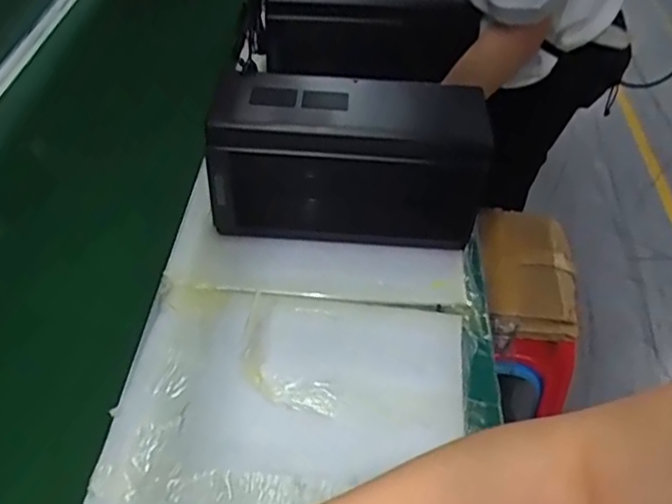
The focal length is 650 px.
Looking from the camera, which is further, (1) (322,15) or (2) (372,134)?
(1) (322,15)

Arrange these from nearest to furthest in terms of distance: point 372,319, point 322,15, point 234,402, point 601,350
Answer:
point 234,402 < point 372,319 < point 322,15 < point 601,350

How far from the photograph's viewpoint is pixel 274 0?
1.057 metres

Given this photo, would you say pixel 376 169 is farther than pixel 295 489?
Yes

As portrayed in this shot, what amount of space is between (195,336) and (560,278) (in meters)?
0.715

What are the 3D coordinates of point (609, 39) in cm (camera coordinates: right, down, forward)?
(40.9, -31.9, 96.8)

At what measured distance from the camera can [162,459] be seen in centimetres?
67.0

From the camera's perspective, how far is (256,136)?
2.577 feet

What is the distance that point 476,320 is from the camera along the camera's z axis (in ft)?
2.713

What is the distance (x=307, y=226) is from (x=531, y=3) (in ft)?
1.295

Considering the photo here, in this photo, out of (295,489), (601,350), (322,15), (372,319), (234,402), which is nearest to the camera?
(295,489)

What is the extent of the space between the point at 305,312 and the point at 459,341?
196 mm

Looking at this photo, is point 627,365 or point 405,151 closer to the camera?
point 405,151

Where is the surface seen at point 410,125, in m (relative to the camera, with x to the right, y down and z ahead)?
(0.092, -0.157, 0.799)

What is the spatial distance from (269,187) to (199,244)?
13.8cm

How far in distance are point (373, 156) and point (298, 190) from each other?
0.110m

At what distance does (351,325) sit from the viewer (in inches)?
31.44

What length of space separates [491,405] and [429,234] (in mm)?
244

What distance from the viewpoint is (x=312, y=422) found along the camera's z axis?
2.351ft

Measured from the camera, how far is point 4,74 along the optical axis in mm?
1223

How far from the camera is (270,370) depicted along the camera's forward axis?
745 millimetres

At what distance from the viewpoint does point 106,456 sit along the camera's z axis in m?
0.669

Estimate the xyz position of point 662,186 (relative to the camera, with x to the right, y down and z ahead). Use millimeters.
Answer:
(1042, -209, 2060)
